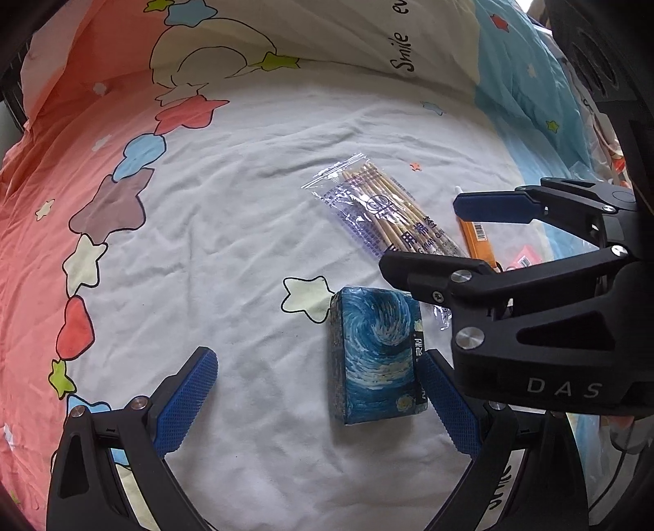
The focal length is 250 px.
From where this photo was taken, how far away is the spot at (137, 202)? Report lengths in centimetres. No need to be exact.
Estimated at 15 cm.
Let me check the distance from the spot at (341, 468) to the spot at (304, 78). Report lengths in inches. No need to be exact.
Roughly 14 in in a straight line.
